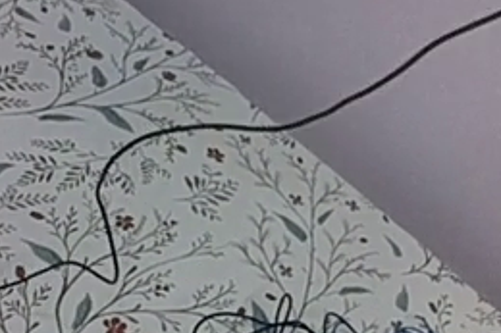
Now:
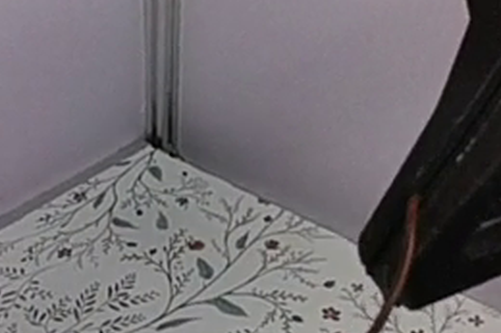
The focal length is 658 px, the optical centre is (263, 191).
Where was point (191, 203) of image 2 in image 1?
[97, 16]
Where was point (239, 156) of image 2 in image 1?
out of view
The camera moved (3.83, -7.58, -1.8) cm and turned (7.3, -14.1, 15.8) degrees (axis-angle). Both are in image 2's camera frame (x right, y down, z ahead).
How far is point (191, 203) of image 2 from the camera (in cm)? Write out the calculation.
Same point in image 1: (97, 16)
Lens distortion: too large to triangulate
Estimated depth: about 68.7 cm
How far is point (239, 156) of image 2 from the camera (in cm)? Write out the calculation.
Same point in image 1: out of view, so can't triangulate
Estimated depth: about 78.5 cm
